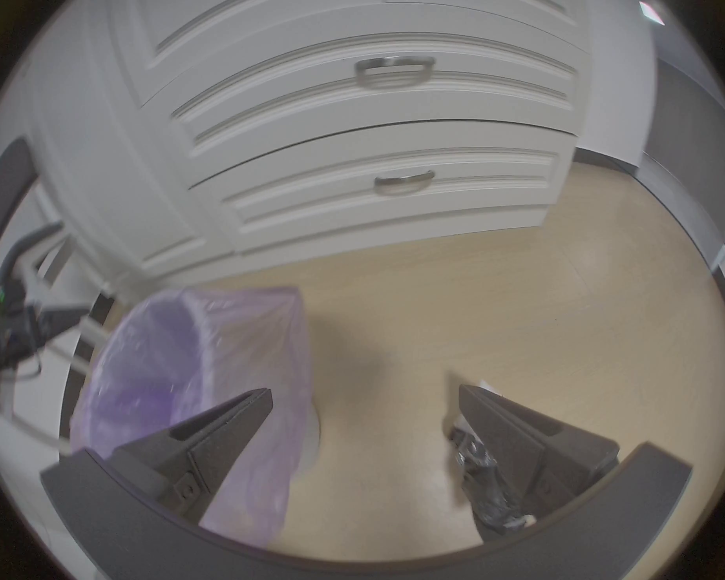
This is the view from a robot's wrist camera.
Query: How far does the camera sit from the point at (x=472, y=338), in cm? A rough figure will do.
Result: 31 cm
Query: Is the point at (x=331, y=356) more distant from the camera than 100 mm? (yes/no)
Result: Yes
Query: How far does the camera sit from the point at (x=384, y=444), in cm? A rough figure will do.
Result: 25 cm
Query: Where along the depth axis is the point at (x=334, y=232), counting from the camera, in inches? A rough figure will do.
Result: 17 in
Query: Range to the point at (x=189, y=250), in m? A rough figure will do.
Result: 0.40 m
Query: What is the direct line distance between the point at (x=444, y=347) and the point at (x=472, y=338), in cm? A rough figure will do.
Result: 5 cm
